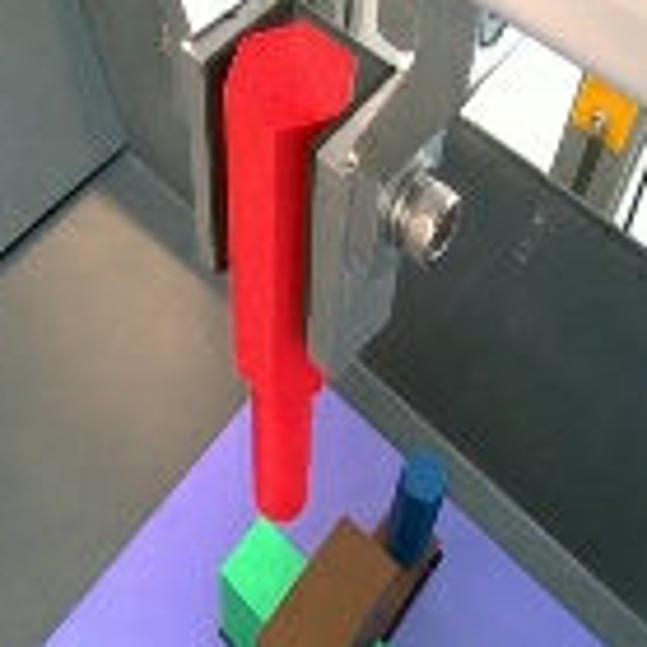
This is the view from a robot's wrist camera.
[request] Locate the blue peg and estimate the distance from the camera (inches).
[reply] (x=407, y=500), 13.6 inches
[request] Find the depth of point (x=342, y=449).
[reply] I'd estimate 16.6 inches.
